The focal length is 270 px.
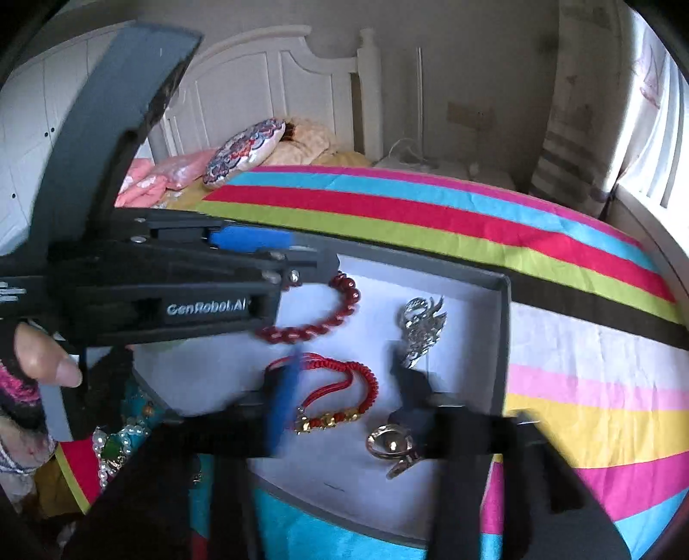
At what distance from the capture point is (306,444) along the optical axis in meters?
0.126

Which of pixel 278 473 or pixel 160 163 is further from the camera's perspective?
pixel 160 163

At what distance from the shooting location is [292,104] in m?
0.985

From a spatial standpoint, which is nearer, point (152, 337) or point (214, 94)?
point (152, 337)

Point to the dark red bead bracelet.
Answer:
[344, 301]

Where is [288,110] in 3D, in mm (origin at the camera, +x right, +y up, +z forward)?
(-265, 806, 1013)

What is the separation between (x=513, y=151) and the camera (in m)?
0.779

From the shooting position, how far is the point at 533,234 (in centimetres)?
26.3

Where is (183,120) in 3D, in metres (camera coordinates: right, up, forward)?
(-1.066, 1.079, 1.250)

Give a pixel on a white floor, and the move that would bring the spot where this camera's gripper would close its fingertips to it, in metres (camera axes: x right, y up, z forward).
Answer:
(460, 352), offset (0.074, -0.007, 0.029)

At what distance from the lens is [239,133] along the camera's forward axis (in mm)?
924

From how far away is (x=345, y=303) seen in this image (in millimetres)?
193

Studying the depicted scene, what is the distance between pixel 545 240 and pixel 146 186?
4.695 feet

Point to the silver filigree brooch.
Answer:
(420, 327)

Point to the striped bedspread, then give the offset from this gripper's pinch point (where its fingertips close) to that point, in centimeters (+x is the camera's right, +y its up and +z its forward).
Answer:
(430, 206), offset (10.7, 13.6, 18.8)

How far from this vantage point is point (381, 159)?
1.024 meters

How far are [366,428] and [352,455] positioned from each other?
17mm

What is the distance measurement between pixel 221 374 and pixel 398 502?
0.448ft

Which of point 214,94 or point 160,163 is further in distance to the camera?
point 160,163

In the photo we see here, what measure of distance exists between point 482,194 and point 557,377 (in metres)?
0.298

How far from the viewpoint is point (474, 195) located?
34.3 centimetres

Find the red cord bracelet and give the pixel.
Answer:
(344, 387)
